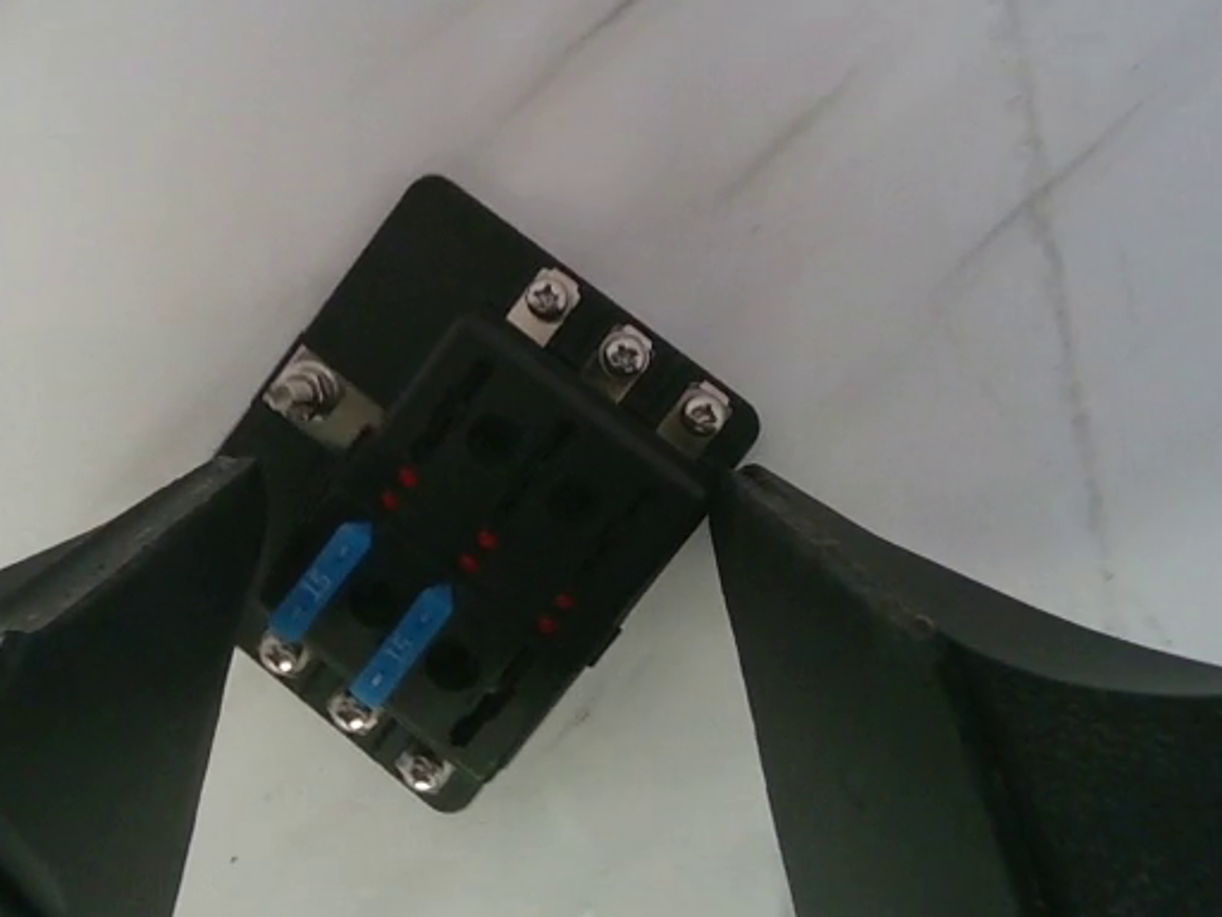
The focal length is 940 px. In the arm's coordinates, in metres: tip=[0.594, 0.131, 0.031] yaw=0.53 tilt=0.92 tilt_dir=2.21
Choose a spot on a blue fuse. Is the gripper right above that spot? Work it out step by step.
Blue fuse: pixel (433, 607)
Where the gripper would land: (470, 483)
Offset right in the image ~ -0.003 m
Offset up in the image ~ -0.018 m
Image right, in the arm's axes = (cos(yaw), sin(yaw)) = (cos(0.53), sin(0.53)) = (0.863, 0.506)
Image up, in the arm's axes = (-sin(yaw), cos(yaw)) = (-0.506, 0.863)
Move = offset right * image right + offset up * image up = -0.003 * (0.863, 0.506) + (-0.018) * (-0.506, 0.863) = (0.007, -0.017) m
New position = tip + move = (0.594, 0.131) + (0.007, -0.017) = (0.601, 0.114) m
Length of the move = sqrt(0.007**2 + (-0.017)**2) = 0.018 m
Lined up (within 0.02 m)? 0.018 < 0.02, so yes
